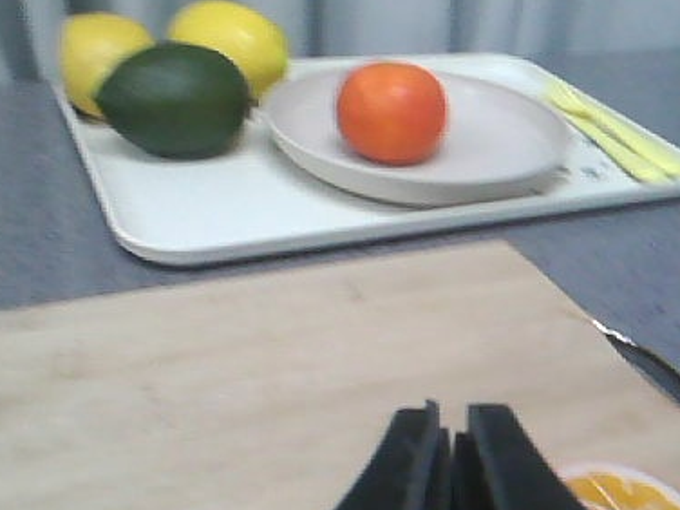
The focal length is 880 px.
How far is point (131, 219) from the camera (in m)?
0.47
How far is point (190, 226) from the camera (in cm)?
46.9
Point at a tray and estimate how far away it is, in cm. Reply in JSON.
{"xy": [246, 203], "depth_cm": 50.0}
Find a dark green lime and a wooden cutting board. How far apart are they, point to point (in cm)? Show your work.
Dark green lime: at (174, 98), depth ≈ 50.6 cm
Wooden cutting board: at (98, 469), depth ≈ 29.5 cm
Difference across the image ≈ 16.6 cm
Depth difference = 50.6 − 29.5 = 21.1 cm
Straight-line distance = √(difference across the image² + depth difference²) = √(16.6² + 21.1²) = 26.8 cm
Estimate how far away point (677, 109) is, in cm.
74.8
